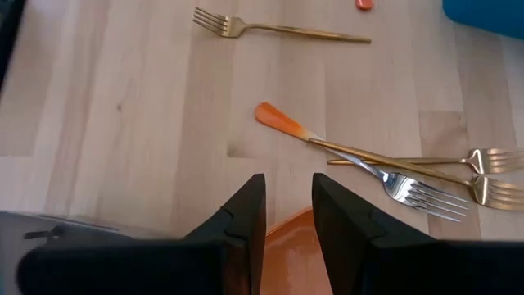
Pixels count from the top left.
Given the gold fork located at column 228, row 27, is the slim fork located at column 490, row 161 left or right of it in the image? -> Right.
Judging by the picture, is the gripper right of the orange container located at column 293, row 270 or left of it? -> Left.
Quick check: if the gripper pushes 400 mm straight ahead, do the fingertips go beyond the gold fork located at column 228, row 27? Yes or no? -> Yes.
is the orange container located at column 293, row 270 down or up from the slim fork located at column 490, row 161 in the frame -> Down.
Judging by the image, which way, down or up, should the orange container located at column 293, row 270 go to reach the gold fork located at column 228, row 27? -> Up.
